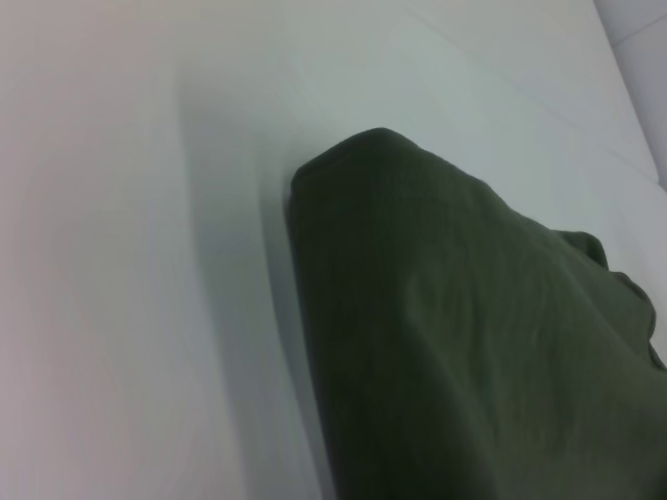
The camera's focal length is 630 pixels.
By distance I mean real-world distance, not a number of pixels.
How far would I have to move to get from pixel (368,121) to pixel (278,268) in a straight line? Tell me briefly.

That's roughly 0.107 metres.

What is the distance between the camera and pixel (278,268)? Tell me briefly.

Looks like 0.209 metres.

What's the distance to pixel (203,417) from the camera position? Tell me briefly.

Approximately 0.168 metres.

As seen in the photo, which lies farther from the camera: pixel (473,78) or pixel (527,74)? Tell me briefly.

Looks like pixel (527,74).

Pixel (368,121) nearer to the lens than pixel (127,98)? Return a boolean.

false

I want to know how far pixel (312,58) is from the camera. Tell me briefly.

Roughly 0.271 metres.

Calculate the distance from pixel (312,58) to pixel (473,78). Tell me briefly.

About 0.162 metres, straight-line.

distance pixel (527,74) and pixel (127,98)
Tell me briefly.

0.374 metres or so.

